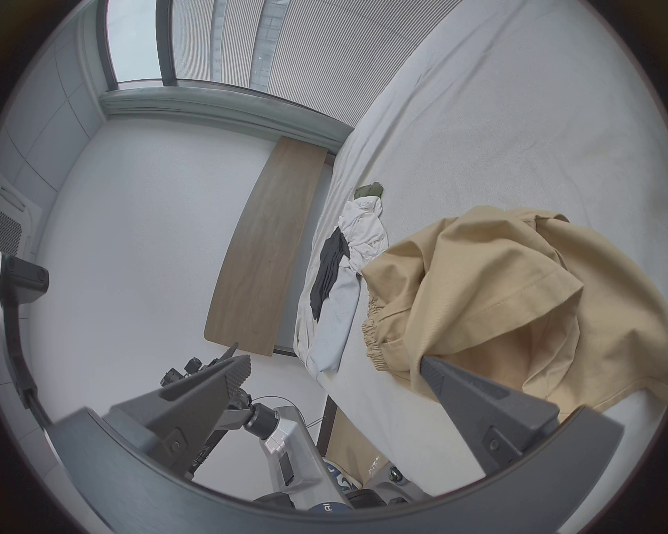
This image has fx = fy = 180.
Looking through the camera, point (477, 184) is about 206 millimetres away.
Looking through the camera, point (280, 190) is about 1096 millimetres away.
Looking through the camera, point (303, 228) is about 1095 millimetres away.
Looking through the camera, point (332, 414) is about 1030 millimetres away.
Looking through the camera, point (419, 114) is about 369 millimetres away.
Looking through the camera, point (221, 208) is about 1013 millimetres away.
